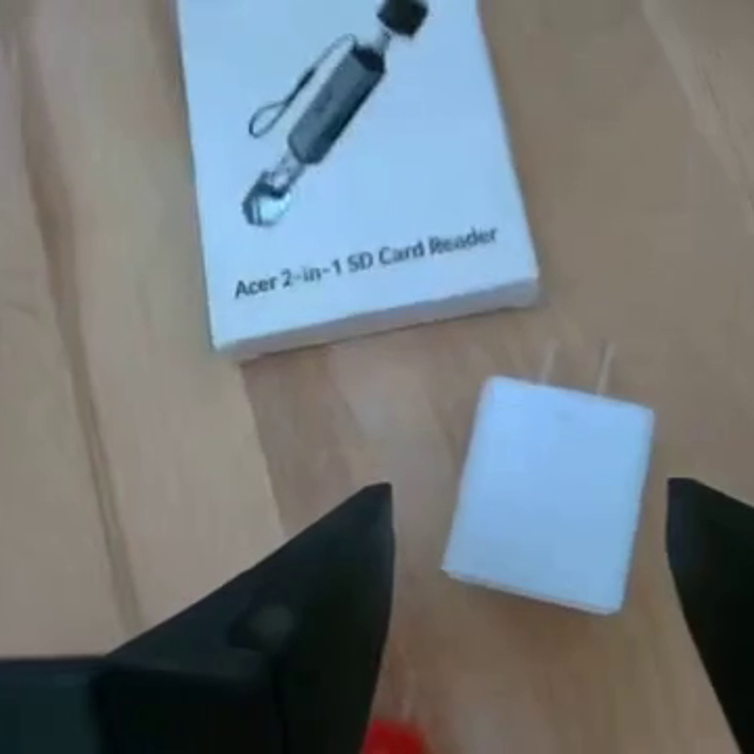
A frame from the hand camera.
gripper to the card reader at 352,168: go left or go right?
Left
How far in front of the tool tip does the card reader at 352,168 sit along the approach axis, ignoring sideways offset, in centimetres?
8.5 cm
